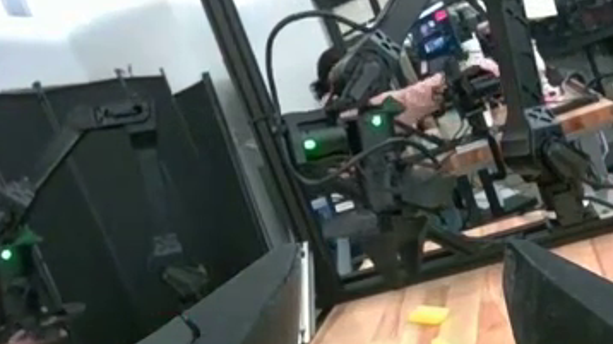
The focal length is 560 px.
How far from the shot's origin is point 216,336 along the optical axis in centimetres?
7.1

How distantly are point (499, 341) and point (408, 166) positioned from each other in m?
0.209

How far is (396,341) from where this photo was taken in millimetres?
629

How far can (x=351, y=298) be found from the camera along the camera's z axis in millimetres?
816

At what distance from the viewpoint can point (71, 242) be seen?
276.5 centimetres

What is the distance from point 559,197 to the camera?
0.695 meters

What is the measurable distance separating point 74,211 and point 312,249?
2.329m

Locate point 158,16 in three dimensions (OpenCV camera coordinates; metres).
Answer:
(-0.976, -1.038, 3.855)

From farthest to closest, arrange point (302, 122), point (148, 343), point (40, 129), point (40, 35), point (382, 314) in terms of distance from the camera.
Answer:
point (40, 35)
point (40, 129)
point (382, 314)
point (302, 122)
point (148, 343)

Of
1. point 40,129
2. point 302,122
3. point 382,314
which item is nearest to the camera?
point 302,122

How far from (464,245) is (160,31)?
3.479m

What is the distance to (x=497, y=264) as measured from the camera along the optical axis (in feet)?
2.376

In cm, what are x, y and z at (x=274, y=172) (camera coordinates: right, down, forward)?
(-4.3, 0.0, 81.4)

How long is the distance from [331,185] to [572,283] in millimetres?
561

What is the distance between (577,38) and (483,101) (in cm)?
347.4

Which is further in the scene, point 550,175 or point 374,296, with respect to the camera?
point 374,296

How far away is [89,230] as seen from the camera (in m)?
2.894

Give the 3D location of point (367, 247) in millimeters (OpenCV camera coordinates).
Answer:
(69, 84, 620)

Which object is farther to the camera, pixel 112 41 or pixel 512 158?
pixel 112 41

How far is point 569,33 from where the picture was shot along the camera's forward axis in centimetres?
370.2

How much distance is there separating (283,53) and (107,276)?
5.149 feet

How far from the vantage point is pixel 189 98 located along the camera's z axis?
3.710 m
